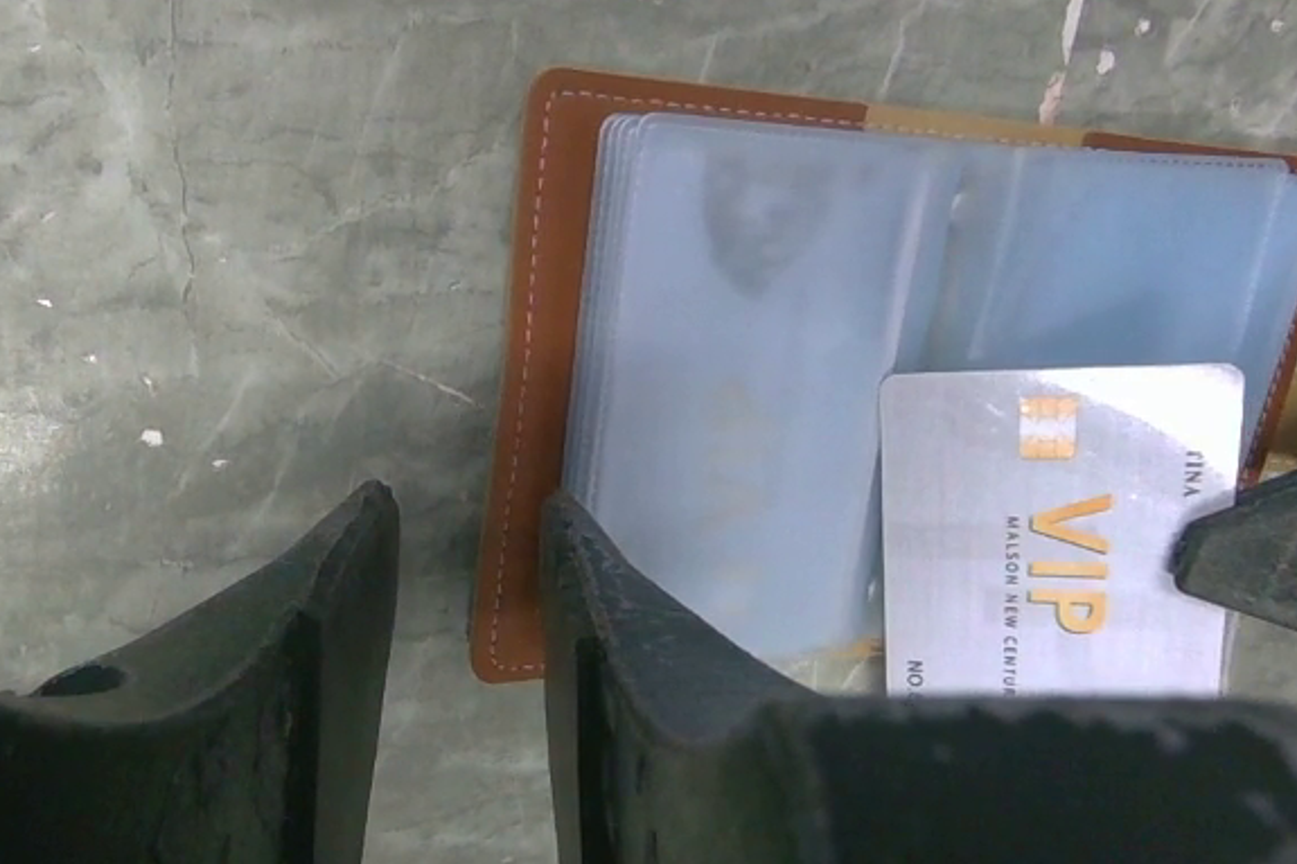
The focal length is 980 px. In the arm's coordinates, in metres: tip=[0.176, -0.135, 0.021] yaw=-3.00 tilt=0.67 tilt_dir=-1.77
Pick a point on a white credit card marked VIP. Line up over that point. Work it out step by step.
White credit card marked VIP: pixel (1050, 465)
Spot straight below the gripper: (445, 463)
Offset right in the image ≈ 0.100 m
Offset up in the image ≈ 0.001 m
Image right, in the arm's axes = (cos(yaw), sin(yaw)) = (cos(-3.00), sin(-3.00)) = (-0.990, -0.141)
Image up, in the arm's axes = (-sin(yaw), cos(yaw)) = (0.141, -0.990)
Move = offset right * image right + offset up * image up = 0.100 * (-0.990, -0.141) + 0.001 * (0.141, -0.990) = (-0.099, -0.015) m
Goal = tip + move = (0.176, -0.135) + (-0.099, -0.015) = (0.077, -0.150) m
Distance to move = sqrt((-0.099)^2 + (-0.015)^2) = 0.100 m
Lined up before moving (within 0.02 m)? 0.100 >= 0.02, so no
